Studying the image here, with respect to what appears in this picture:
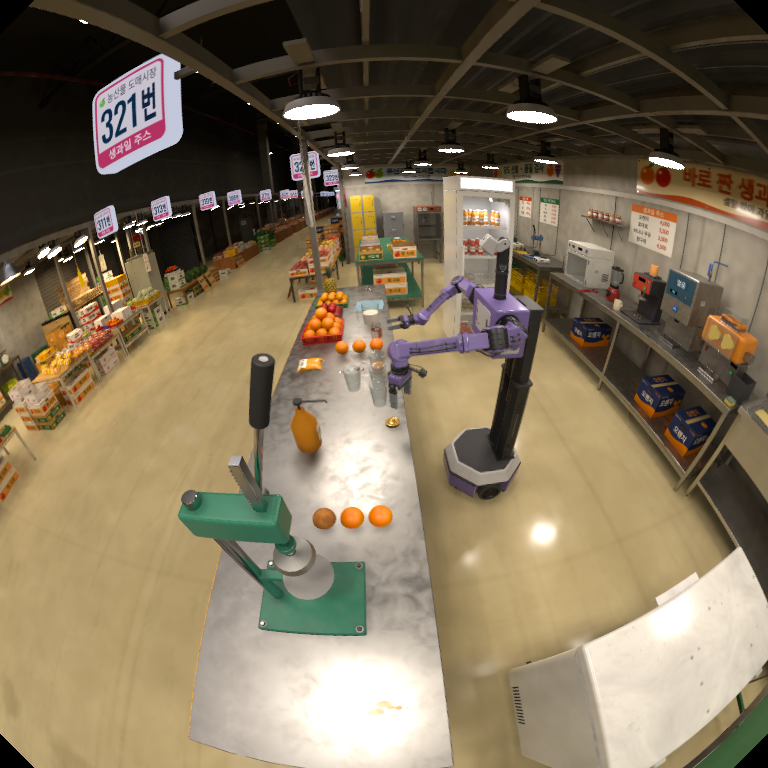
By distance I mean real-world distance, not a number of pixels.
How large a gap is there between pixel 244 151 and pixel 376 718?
26.025 metres

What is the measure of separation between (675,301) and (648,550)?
1.871m

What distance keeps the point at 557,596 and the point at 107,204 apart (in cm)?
1344.0

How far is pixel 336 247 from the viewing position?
268.72 inches

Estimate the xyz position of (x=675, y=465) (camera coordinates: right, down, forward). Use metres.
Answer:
(2.295, 0.642, 1.643)

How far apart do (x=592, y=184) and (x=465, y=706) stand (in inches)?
203.29

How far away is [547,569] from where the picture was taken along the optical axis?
4.714ft

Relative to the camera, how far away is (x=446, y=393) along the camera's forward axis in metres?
2.917

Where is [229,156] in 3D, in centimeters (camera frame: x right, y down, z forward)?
(-993.0, -1462.2, 1465.1)

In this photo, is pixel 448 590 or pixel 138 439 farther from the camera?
pixel 138 439

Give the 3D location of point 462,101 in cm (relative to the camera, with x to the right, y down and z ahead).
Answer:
(72.1, -259.6, 198.1)

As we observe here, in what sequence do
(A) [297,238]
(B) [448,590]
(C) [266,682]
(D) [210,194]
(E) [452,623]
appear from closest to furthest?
1. (C) [266,682]
2. (E) [452,623]
3. (B) [448,590]
4. (D) [210,194]
5. (A) [297,238]

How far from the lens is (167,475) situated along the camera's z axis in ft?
7.120

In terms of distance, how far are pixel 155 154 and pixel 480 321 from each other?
49.515ft

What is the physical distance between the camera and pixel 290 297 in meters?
5.717

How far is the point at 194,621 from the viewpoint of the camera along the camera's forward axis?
1.218m

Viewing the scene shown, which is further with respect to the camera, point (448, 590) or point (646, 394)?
point (646, 394)

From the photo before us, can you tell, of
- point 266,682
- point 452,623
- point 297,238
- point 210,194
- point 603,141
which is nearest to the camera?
point 266,682

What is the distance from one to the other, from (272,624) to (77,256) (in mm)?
10879

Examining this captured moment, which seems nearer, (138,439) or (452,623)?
(452,623)

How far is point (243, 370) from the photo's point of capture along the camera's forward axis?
352.6cm

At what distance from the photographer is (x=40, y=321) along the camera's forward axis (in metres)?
4.391

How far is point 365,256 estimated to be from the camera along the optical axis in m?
4.301
